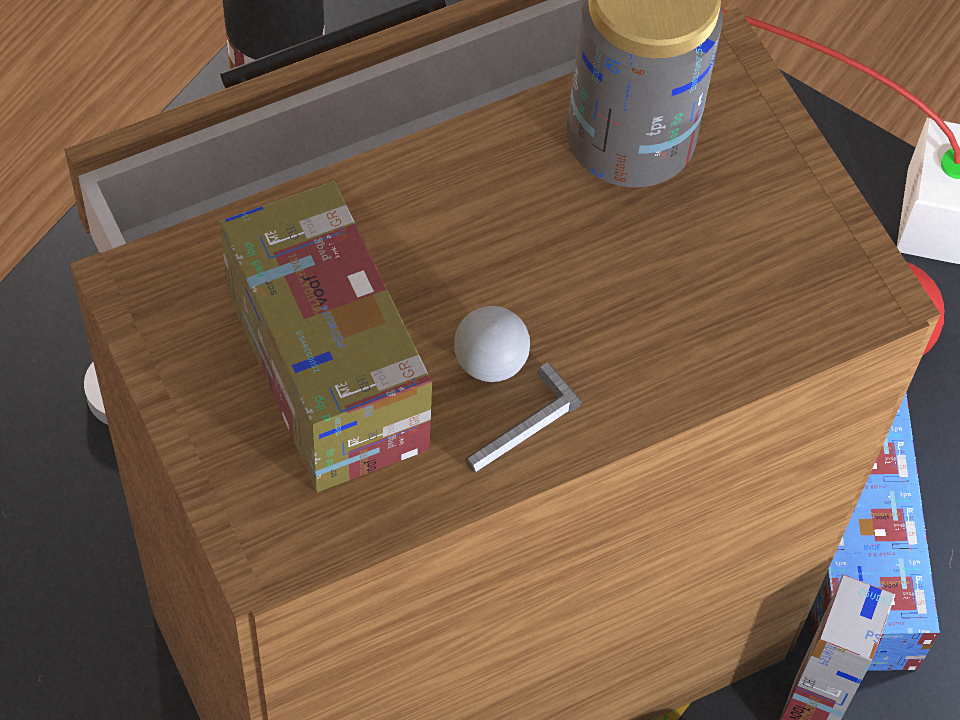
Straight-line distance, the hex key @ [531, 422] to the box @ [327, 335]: 0.13 m.
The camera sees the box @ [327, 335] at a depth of 1.12 m.
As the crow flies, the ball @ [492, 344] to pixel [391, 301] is 0.07 m.
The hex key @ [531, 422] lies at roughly 1.18 m from the camera.
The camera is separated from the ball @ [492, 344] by 1.17 m.
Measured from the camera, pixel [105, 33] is 2.76 m away.
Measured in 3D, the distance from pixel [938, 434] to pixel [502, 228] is 0.64 m.
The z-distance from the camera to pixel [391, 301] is 1.14 m.
